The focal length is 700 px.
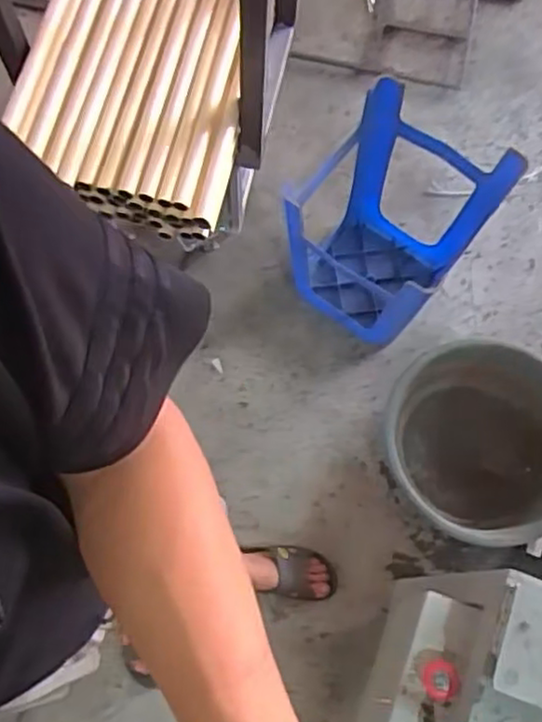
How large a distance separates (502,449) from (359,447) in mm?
298

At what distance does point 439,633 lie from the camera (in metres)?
0.817

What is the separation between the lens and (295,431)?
152.6 centimetres

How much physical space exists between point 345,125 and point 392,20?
0.367m

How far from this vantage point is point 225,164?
128.1 centimetres

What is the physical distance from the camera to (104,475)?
371mm

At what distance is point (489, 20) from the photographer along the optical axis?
1.978 metres

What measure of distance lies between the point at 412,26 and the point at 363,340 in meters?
0.967

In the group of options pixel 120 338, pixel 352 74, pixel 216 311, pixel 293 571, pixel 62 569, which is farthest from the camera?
pixel 352 74

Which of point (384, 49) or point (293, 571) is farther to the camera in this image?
point (384, 49)

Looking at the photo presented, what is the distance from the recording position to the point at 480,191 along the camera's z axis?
1.387 meters

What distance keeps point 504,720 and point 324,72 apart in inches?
62.62

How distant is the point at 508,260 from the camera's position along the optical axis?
1701 millimetres

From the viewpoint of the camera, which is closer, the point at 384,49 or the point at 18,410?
the point at 18,410

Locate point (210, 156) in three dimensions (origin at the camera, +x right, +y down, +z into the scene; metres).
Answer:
(-0.111, -0.377, 1.278)

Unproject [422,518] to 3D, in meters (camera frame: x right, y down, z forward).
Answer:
(0.320, 0.334, 1.474)

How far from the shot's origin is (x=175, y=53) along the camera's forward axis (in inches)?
63.99

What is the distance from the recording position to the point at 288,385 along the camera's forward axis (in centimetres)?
155.0

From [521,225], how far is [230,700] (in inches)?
63.97

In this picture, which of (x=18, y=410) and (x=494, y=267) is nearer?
(x=18, y=410)

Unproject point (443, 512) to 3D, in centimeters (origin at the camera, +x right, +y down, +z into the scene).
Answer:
(36.4, 31.9, 147.0)

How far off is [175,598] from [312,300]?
1263 millimetres

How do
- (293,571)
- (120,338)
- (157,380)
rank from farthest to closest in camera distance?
(293,571) > (157,380) > (120,338)
